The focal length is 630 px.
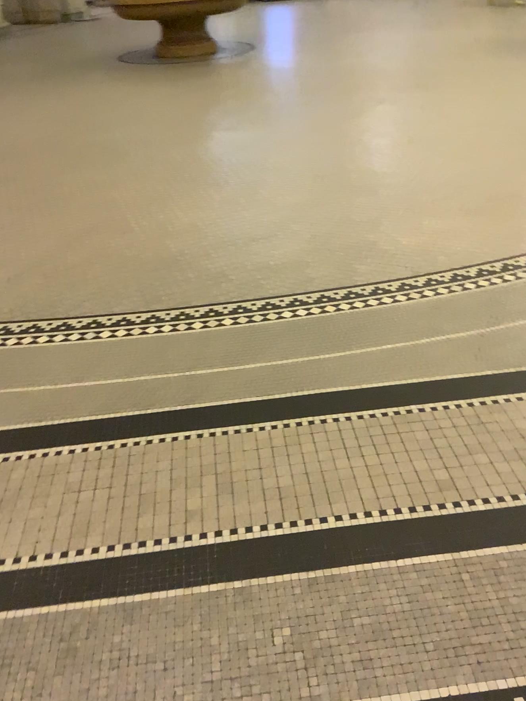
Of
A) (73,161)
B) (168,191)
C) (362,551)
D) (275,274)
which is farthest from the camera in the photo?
(73,161)

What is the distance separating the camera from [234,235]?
3335mm

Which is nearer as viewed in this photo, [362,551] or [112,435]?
[362,551]

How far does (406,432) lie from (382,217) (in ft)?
5.75

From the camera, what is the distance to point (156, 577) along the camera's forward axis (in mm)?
1562

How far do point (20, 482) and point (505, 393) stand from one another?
1.55m

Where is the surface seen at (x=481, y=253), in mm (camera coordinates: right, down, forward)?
(1032, -458, 2975)

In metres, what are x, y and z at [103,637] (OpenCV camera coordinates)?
(-0.36, 0.65, 1.44)

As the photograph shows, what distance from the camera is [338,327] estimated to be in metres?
2.50

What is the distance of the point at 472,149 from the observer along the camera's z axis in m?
4.34

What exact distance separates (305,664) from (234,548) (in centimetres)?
36

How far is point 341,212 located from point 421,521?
223 centimetres

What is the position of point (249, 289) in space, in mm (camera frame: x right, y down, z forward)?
(-62, -273, 2819)

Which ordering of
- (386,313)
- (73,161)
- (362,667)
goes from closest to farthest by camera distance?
(362,667) → (386,313) → (73,161)

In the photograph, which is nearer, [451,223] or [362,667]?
[362,667]

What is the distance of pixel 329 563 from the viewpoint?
1.57 metres

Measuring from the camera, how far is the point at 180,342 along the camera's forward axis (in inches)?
97.8

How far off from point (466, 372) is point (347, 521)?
805 mm

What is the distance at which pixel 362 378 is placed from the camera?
220cm

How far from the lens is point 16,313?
9.15 feet

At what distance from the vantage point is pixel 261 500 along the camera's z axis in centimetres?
175

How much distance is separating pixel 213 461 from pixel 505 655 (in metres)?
0.92

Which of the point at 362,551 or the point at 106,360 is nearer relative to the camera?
the point at 362,551
